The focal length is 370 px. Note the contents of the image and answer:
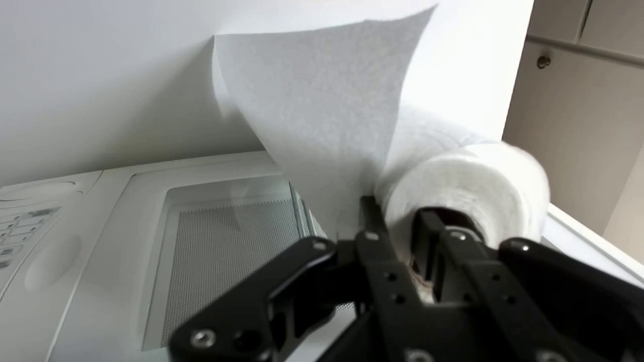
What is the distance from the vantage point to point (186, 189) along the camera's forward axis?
347 millimetres

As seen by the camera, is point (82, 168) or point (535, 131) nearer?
point (82, 168)

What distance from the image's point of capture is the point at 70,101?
0.360m

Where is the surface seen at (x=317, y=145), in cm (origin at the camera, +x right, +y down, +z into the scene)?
(-0.4, -1.9, 18.8)

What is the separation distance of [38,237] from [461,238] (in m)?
0.305

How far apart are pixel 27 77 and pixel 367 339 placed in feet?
1.329

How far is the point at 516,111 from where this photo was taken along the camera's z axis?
94.4 cm

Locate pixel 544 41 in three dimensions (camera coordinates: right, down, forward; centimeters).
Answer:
(49.8, -31.9, 83.7)

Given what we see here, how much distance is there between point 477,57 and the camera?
1.487ft

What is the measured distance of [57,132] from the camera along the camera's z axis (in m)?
0.370

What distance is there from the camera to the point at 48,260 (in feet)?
0.838

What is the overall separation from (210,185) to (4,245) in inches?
6.13

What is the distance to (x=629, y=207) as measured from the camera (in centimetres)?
69.7

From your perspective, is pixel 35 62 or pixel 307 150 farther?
pixel 35 62

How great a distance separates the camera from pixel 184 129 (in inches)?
15.89

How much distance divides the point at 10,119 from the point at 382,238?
1.312 feet

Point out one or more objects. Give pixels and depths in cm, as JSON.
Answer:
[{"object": "loose sheet", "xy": [322, 100], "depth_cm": 19.2}]
